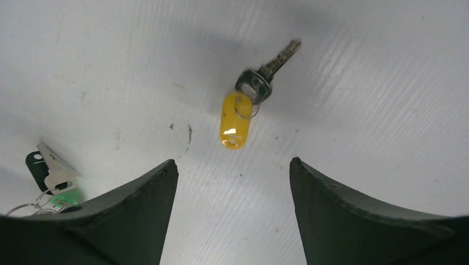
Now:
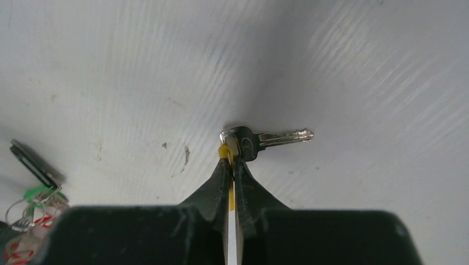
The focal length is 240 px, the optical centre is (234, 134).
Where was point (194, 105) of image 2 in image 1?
[193, 86]
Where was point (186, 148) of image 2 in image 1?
[189, 126]
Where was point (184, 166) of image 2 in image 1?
[188, 145]
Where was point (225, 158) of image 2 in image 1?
moved
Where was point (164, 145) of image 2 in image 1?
[171, 126]
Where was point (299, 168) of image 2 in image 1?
[282, 132]
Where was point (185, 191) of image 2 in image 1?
[190, 171]
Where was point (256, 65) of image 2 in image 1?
[236, 47]
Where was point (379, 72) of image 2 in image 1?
[324, 40]
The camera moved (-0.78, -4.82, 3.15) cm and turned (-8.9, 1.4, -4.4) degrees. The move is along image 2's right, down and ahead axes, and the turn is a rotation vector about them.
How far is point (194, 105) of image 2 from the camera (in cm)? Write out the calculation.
Match in image 1: (193, 86)
Lens distortion: small
Corrected for the turn = (193, 86) rotated by (8.9, -1.4, 4.4) degrees = (190, 42)
Parallax in y = 42 - 105 = -63 px
Pixels from centre = 42 - 134 = -92 px
Depth = (focal length * move down - pixels from centre * move ahead) / parallax = (240 * (-4.82) - (-92) * 3.15) / (-63) = (-1156.8 - (-289.8)) / (-63) = -867 / (-63) = 13.8 cm
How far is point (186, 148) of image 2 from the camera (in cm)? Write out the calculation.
Match in image 1: (189, 126)
Lens distortion: small
Corrected for the turn = (189, 126) rotated by (8.9, -1.4, 4.4) degrees = (184, 84)
Parallax in y = 84 - 148 = -64 px
Pixels from centre = 84 - 134 = -50 px
Depth = (focal length * move down - pixels from centre * move ahead) / parallax = (240 * (-4.82) - (-50) * 3.15) / (-64) = (-1156.8 - (-157.5)) / (-64) = -999.3 / (-64) = 15.6 cm
